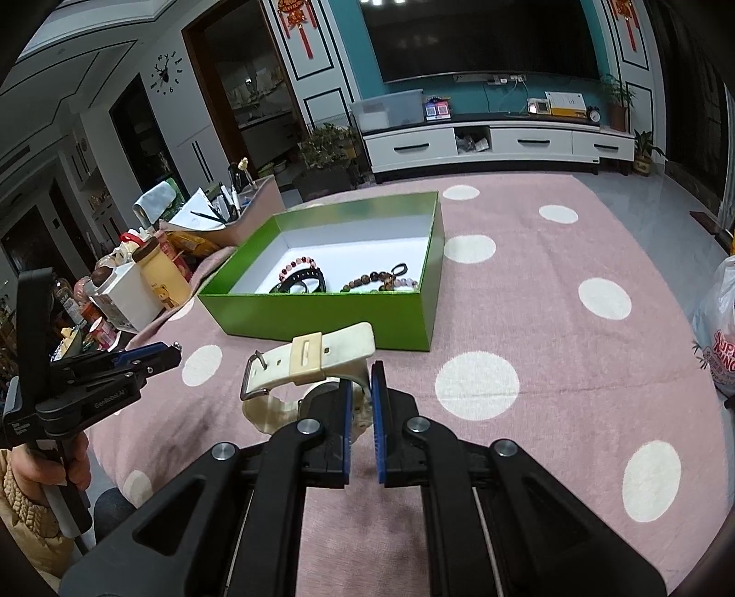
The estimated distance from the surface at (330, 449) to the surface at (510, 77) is 226.0 cm.
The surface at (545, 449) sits 15.5 cm from the camera.
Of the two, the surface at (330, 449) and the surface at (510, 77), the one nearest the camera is the surface at (330, 449).
